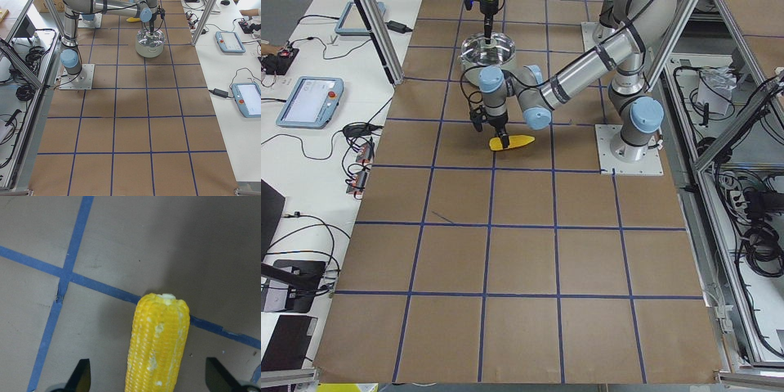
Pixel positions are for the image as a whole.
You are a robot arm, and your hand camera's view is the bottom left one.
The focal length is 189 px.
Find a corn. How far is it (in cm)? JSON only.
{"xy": [159, 343], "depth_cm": 15.8}
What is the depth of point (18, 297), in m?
0.202
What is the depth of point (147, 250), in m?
0.190
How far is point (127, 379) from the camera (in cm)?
18.4
